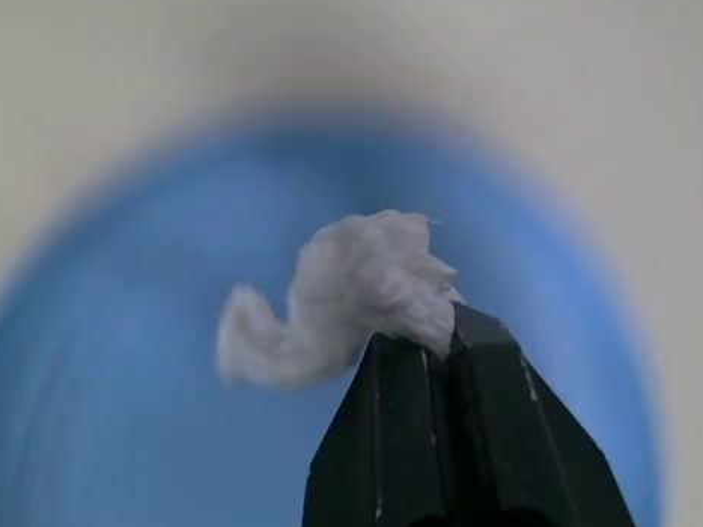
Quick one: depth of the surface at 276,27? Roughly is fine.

18 cm.

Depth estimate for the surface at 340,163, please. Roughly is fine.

17 cm.

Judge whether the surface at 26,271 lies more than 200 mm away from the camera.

No.

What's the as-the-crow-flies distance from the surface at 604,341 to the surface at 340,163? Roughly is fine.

10 cm.

